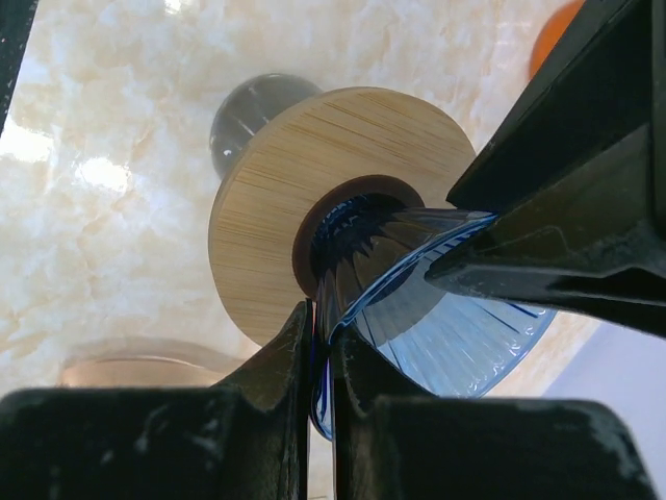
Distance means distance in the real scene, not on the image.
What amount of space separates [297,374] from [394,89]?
10.17 inches

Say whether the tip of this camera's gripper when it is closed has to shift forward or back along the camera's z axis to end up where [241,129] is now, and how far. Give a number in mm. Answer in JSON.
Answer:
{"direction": "forward", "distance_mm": 113}

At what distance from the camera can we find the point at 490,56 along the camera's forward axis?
0.310 metres

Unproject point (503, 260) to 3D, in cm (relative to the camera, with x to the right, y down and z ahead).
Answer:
(3.7, 0.2, 8.7)

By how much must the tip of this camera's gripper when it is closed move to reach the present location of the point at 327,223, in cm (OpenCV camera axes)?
(0.2, -3.2, 1.0)

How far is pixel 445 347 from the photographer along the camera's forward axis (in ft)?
0.553

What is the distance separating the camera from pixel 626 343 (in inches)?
22.53

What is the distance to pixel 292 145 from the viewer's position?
0.454 ft

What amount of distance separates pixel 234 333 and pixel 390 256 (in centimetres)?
25.3

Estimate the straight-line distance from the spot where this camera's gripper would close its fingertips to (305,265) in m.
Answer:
0.021

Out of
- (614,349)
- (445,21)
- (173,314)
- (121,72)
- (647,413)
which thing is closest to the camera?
(121,72)

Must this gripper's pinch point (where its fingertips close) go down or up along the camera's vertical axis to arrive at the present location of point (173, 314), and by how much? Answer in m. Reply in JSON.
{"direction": "down", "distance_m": 0.026}

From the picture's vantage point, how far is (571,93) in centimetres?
9.6

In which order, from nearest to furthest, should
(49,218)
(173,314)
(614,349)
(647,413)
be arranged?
(49,218), (173,314), (647,413), (614,349)

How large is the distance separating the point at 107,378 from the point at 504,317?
0.878 ft

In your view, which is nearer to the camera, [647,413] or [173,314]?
[173,314]

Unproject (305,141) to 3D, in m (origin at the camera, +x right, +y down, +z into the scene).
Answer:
(-0.009, -0.038, 0.139)

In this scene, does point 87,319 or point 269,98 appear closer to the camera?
point 269,98

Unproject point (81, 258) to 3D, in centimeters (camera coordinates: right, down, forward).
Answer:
(-16.5, 0.4, 26.5)

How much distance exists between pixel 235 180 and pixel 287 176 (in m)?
0.018

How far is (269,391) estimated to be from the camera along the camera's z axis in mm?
72

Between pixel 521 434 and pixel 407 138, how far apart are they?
0.441 feet

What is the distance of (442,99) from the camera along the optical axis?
311mm

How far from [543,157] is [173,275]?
0.842 feet

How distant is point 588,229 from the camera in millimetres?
63

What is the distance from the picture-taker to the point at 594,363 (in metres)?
0.596

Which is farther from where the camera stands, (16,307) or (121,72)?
(16,307)
